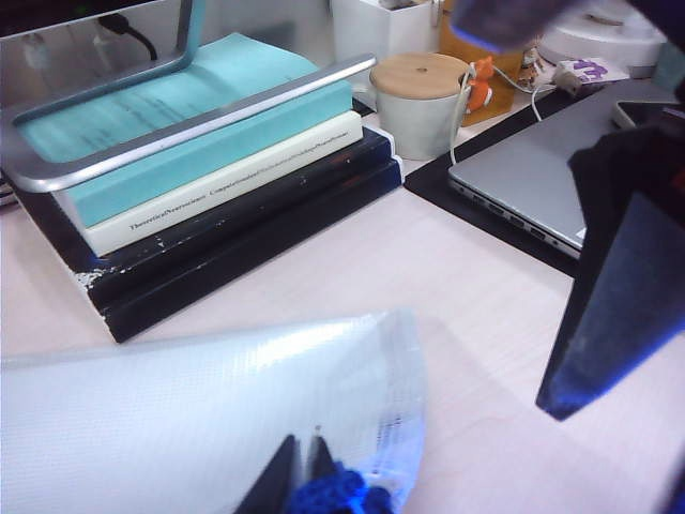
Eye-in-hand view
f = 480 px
how much farther is the point at [398, 88] compared to the point at [405, 290]

Just about 9.3 centimeters.

Which one is closer to the lens, the point at [473, 164] or the point at [55, 303], in this image?

Going with the point at [55, 303].

What's the 3D distance the point at [641, 49] to the point at [55, 303]?

About 71.9 centimeters, straight-line.

From the camera, how far is the point at [4, 109]?

Roughly 39.9 centimeters from the viewpoint.

What's the range from the camera to the point at [237, 90]?

Looks like 42.7 centimeters.

depth from camera for the point at [641, 49]

62.7 centimeters or so.

